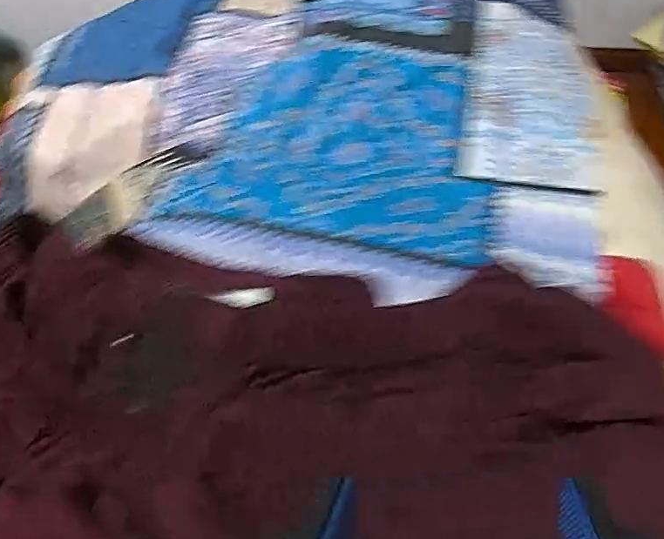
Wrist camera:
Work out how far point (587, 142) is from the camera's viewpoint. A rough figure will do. About 0.46 meters
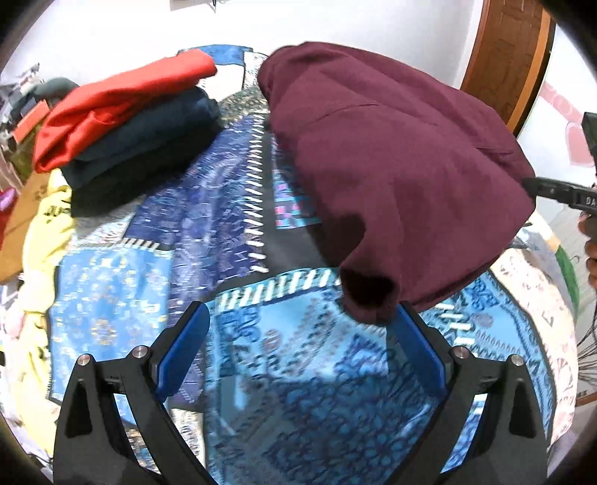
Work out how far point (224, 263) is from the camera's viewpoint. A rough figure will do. About 0.18 meters
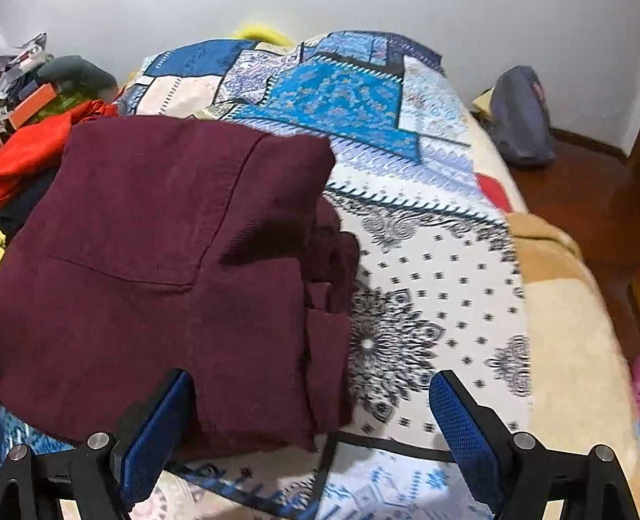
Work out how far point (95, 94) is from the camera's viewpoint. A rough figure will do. About 1.30 meters
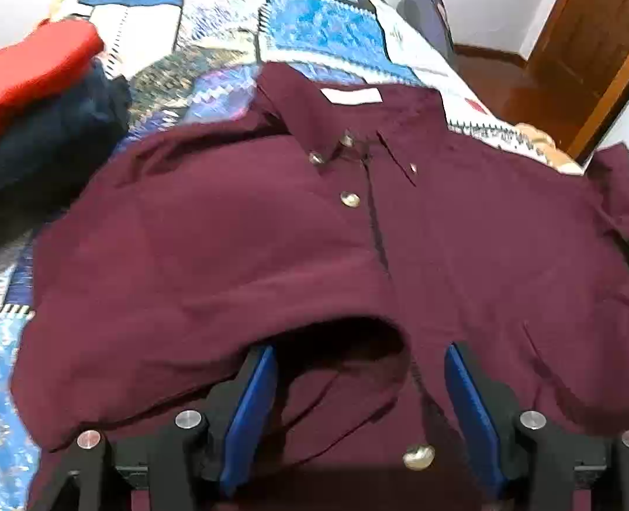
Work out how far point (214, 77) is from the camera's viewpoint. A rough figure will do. About 0.33 meters
